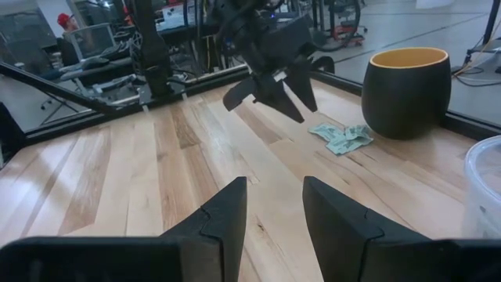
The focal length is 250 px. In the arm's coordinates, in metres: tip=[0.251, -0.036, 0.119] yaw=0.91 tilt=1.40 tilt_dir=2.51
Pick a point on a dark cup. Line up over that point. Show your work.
Dark cup: at (405, 93)
Where the gripper would land: below the image
Gap right in the image ≈ 0.168 m
Gap up in the image ≈ 0.208 m
Image right, in the arm's axes = (cos(yaw), sin(yaw)) = (cos(0.91), sin(0.91)) = (0.614, 0.790)
Image up, in the arm's axes = (-sin(yaw), cos(yaw)) = (-0.790, 0.614)
Move = gap right × image right + gap up × image up = 0.168 × (0.614, 0.790) + 0.208 × (-0.790, 0.614) = (-0.061, 0.260) m
Goal = tip + move = (0.251, -0.036) + (-0.061, 0.260) = (0.190, 0.224) m
Length of the move = √((-0.061)² + 0.260²) = 0.267 m
Lined up before moving (within 0.02 m)? 0.267 ≥ 0.02, so no
